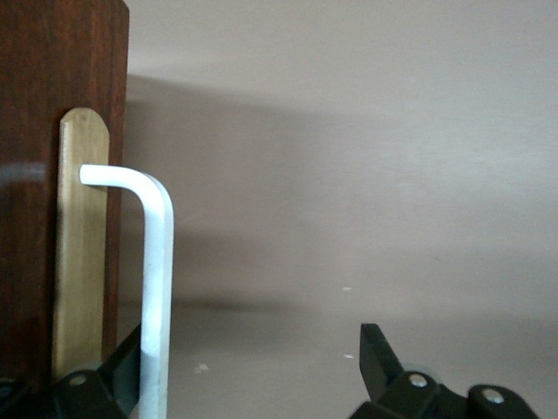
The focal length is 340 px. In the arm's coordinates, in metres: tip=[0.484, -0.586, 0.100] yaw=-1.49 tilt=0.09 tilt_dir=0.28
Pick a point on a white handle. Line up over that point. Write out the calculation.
White handle: pixel (153, 196)
Going straight down, the gripper lands at: (271, 290)
Error right in the picture ≈ -0.035 m
Error up in the picture ≈ 0.069 m
Picture right, in the arm's axes = (cos(yaw), sin(yaw)) = (cos(-1.49), sin(-1.49)) = (0.081, -0.997)
Picture up, in the arm's axes = (-sin(yaw), cos(yaw)) = (0.997, 0.081)
Move = error right * picture right + error up * picture up = -0.035 * (0.081, -0.997) + 0.069 * (0.997, 0.081) = (0.066, 0.040) m
Target = tip + move = (0.484, -0.586) + (0.066, 0.040) = (0.550, -0.546) m
Length of the move = sqrt(0.066^2 + 0.040^2) = 0.077 m
Lined up to begin with (within 0.02 m)? 0.077 >= 0.02, so no
